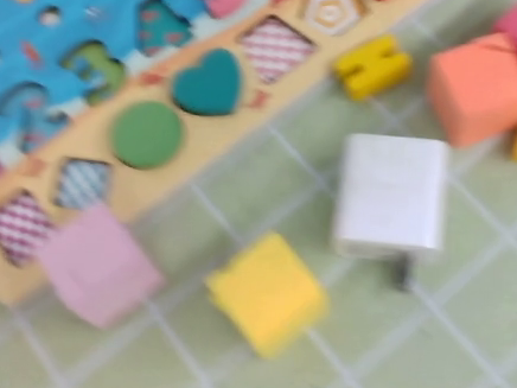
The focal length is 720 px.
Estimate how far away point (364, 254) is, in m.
0.329
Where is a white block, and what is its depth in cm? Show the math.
Pixel: (389, 191)
Endpoints: (386, 256), (395, 137)
Size in the image = √((395 - 386)² + (256 - 137)²) = 119 px
True size ≈ 5.4 cm
Distance = focal length · true size / size in the image = 720 · 5.4 / 119 = 32.7 cm
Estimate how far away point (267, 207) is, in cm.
35.1
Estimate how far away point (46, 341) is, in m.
0.327
